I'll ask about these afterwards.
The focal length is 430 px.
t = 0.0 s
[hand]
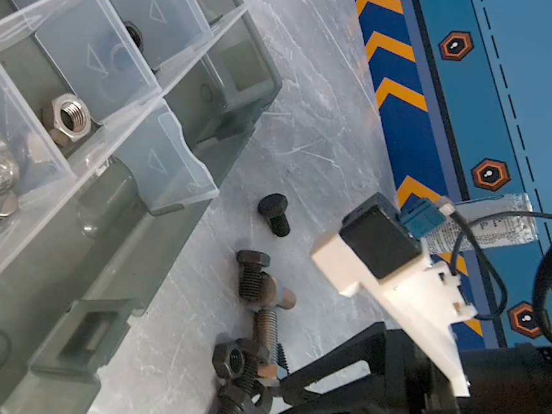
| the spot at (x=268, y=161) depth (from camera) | 41.8 cm |
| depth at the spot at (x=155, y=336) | 25.6 cm |
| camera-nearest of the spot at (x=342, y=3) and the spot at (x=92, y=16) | The spot at (x=92, y=16) |
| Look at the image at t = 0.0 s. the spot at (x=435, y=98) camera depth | 79.2 cm |
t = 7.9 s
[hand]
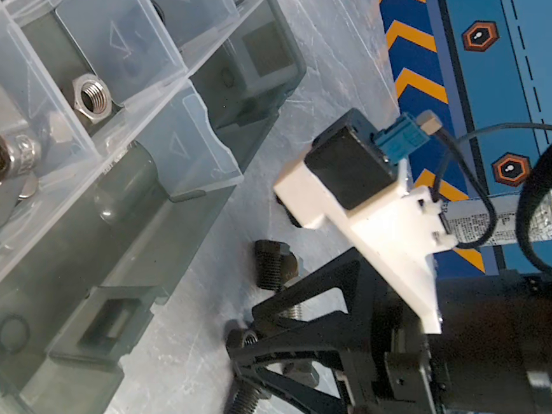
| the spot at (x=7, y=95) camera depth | 13.9 cm |
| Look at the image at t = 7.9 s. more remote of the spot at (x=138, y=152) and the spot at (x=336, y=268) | The spot at (x=336, y=268) |
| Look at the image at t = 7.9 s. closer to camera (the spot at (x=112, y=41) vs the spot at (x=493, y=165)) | The spot at (x=112, y=41) |
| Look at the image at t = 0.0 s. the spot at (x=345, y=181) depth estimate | 56.9 cm |
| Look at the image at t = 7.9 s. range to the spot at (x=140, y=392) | 22.3 cm |
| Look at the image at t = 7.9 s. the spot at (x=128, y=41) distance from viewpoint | 20.1 cm |
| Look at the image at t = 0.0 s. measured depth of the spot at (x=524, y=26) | 74.7 cm |
